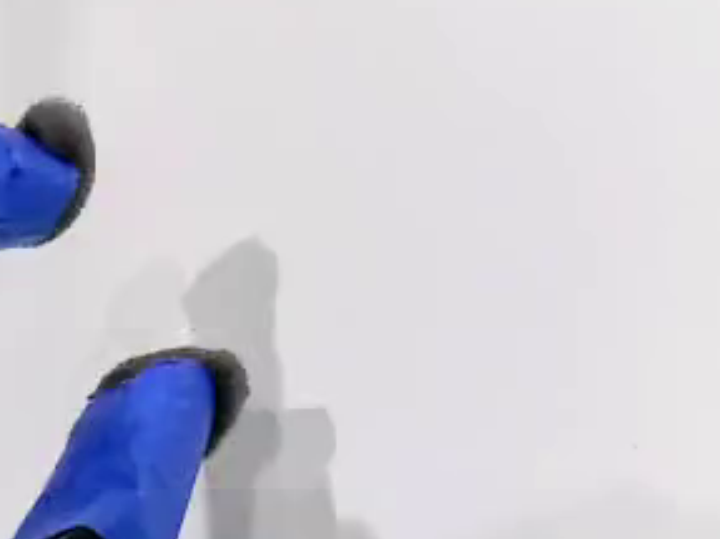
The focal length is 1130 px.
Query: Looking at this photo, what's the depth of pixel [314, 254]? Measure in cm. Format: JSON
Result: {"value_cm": 16.7}
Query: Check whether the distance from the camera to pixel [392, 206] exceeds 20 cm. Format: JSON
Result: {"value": false}
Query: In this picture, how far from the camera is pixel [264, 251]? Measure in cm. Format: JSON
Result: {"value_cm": 17.2}
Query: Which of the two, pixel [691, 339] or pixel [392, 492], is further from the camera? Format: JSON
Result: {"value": "pixel [392, 492]"}
